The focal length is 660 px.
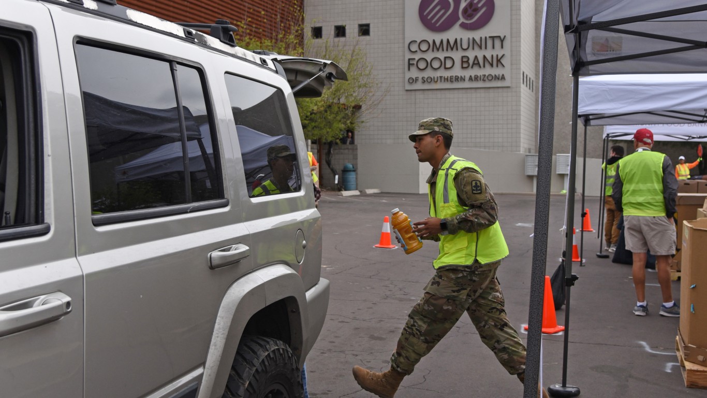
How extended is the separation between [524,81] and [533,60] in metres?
4.14

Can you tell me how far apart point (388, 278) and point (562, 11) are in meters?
5.30

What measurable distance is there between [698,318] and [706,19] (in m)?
2.16

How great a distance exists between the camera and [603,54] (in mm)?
5293

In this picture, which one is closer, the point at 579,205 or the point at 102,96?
the point at 102,96

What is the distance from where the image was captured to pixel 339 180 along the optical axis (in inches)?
1121

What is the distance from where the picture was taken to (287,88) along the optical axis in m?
3.83

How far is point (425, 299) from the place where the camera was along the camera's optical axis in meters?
4.10

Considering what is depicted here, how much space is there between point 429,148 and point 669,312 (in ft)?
13.7

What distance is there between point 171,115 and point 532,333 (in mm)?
1871

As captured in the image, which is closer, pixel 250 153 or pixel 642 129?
pixel 250 153

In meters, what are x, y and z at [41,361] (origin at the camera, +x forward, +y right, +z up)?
(1.79, -0.85, -0.44)

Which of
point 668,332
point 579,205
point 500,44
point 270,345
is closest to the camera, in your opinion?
point 270,345

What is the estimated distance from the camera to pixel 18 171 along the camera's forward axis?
6.20 feet

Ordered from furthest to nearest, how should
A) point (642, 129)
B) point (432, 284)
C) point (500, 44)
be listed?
point (500, 44), point (642, 129), point (432, 284)

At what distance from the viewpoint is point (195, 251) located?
2512 mm

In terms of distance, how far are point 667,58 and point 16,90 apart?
5.30 m

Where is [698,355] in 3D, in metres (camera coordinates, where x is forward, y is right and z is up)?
(4.79, 2.52, -1.14)

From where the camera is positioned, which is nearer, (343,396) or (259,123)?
(259,123)

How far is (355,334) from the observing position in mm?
6219

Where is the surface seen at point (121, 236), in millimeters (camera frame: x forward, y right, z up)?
(2168, -763, -124)

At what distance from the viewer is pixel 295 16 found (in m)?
25.8

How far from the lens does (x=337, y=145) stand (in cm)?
2920
